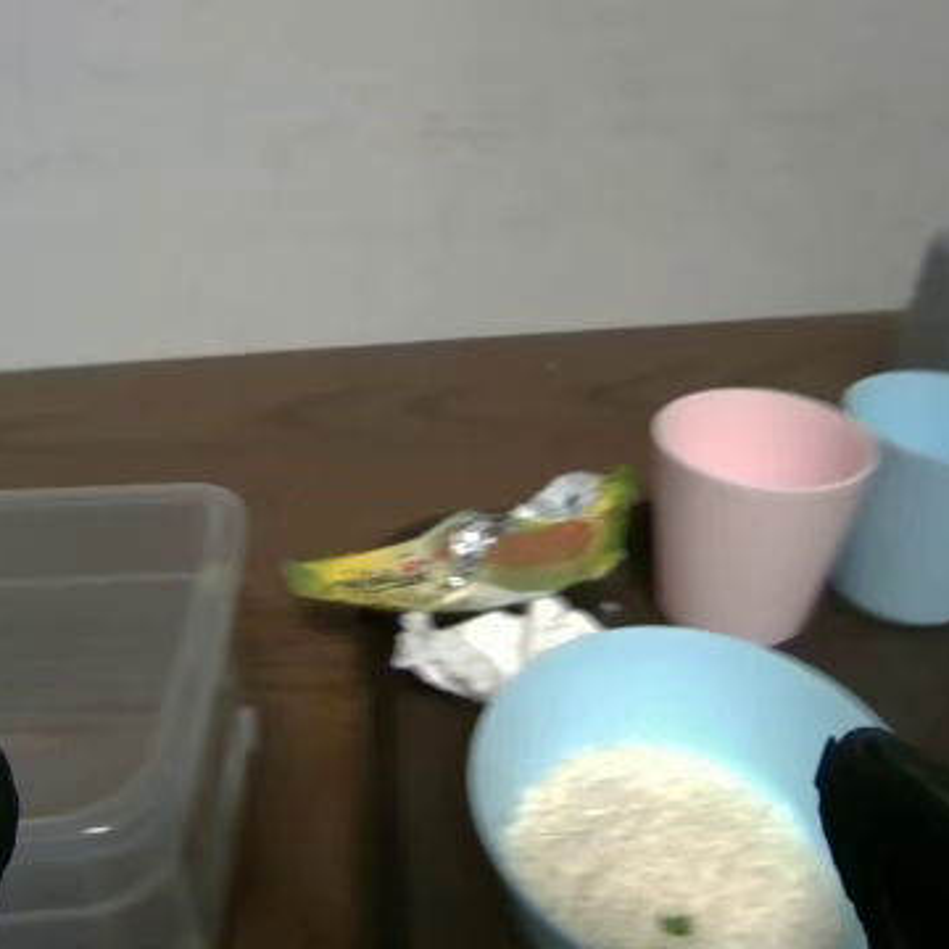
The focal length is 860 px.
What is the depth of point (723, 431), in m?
0.341
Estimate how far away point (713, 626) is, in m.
0.326
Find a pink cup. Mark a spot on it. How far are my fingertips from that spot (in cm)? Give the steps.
Where the fingertips would meet: at (411, 779), depth ~ 9.5 cm
Pink cup: at (763, 452), depth ~ 33.9 cm
Ahead = object depth - fingertip depth = 33.9 - 9.5 = 24.4 cm
Right of the fingertips ~ 13.7 cm
Down from the fingertips ~ -4.3 cm
Straight-line distance = sqrt(ahead**2 + right**2 + down**2) = sqrt(24.4**2 + 13.7**2 + (-4.3)**2) = 28.3 cm
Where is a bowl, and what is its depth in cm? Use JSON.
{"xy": [668, 686], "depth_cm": 27.5}
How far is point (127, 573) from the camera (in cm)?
28.5
